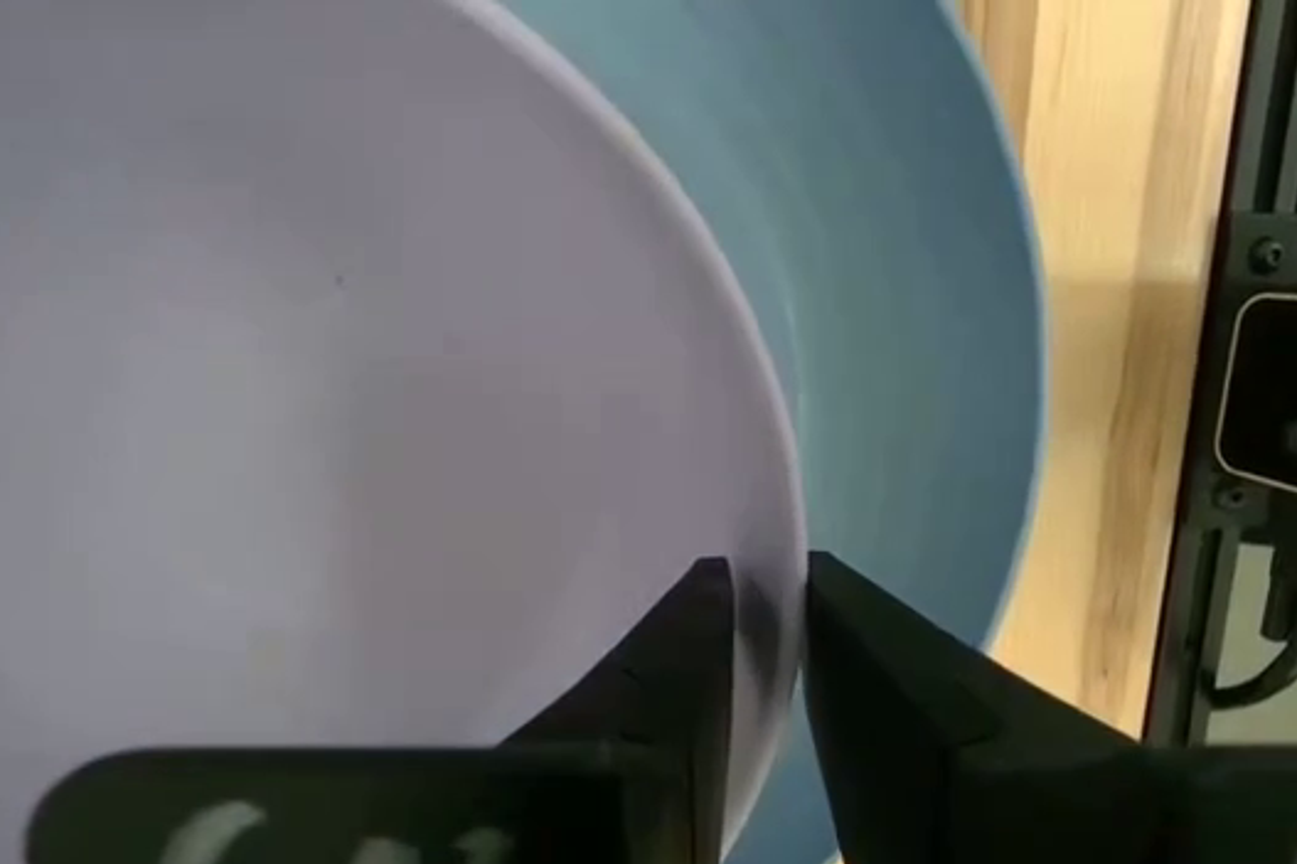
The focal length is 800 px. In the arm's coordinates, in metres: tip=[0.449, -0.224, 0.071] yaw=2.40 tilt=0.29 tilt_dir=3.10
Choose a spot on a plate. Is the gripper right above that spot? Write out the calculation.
Plate: at (343, 422)
Where the gripper would land: (673, 497)
Offset right in the picture ≈ -0.064 m
Offset up in the picture ≈ 0.019 m
Picture right, in the arm's axes = (cos(yaw), sin(yaw)) = (cos(2.40), sin(2.40)) = (-0.737, 0.675)
Picture up, in the arm's axes = (-sin(yaw), cos(yaw)) = (-0.675, -0.737)
Move = offset right × picture right + offset up × picture up = -0.064 × (-0.737, 0.675) + 0.019 × (-0.675, -0.737) = (0.034, -0.057) m
New position = tip + move = (0.449, -0.224) + (0.034, -0.057) = (0.483, -0.281) m
Length of the move = √(0.034² + (-0.057)²) = 0.066 m
Lined up (within 0.02 m)? 0.066 ≥ 0.02, so no
